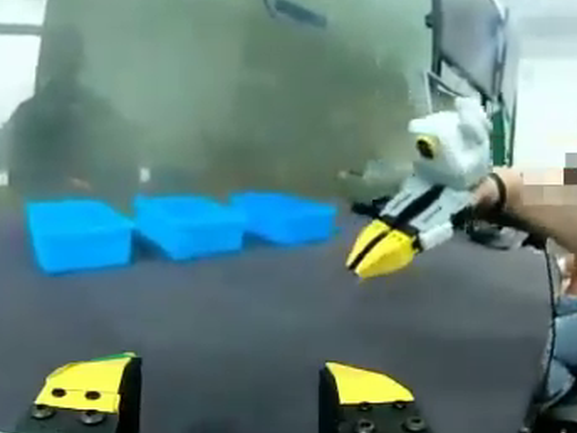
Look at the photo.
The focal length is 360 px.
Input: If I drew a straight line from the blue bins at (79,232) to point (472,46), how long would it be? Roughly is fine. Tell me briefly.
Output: Close to 107 cm.
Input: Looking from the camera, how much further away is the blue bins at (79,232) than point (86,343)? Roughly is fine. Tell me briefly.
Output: 11 cm, approximately.
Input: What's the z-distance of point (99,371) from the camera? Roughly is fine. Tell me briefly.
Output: Roughly 8 cm from the viewpoint.
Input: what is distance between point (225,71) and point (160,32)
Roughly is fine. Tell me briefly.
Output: That's roughly 18 cm.
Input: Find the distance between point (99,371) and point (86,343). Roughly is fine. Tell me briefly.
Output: I'd say 18 cm.
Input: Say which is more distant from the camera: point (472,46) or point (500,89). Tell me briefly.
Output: My answer is point (500,89).
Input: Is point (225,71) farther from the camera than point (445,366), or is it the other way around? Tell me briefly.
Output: Farther: point (225,71)
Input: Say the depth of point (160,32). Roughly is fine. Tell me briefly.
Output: 62 cm from the camera.
